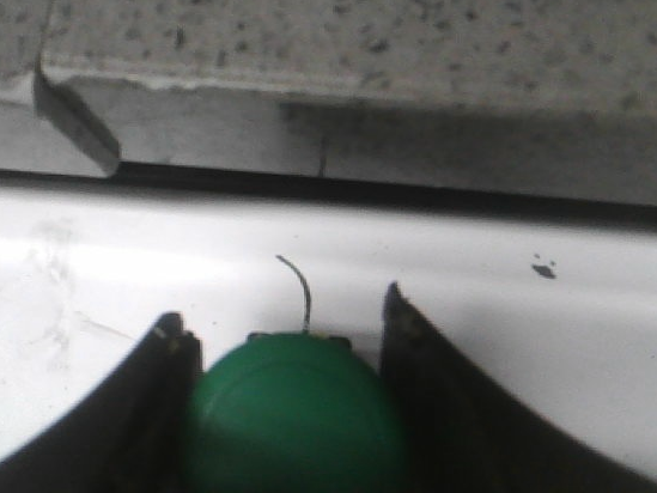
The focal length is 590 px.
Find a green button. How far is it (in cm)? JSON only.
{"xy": [290, 415], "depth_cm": 9.1}
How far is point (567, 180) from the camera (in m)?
0.123
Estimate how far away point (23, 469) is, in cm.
6.6
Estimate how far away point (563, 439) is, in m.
0.070
